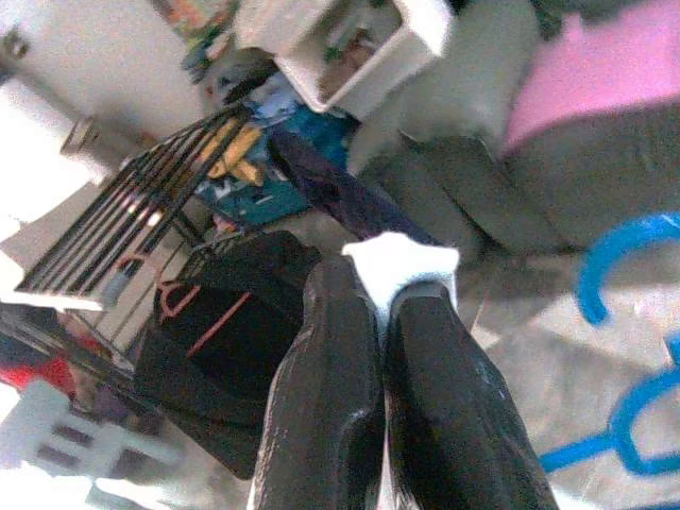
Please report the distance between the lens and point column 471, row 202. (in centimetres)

104.4 centimetres.

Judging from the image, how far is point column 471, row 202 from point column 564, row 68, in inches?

13.5 inches.

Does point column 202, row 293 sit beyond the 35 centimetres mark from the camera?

Yep.

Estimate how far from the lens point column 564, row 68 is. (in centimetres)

89.2 centimetres.

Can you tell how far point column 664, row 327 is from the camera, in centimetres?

86.6 centimetres.

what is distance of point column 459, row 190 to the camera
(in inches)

40.6 inches.

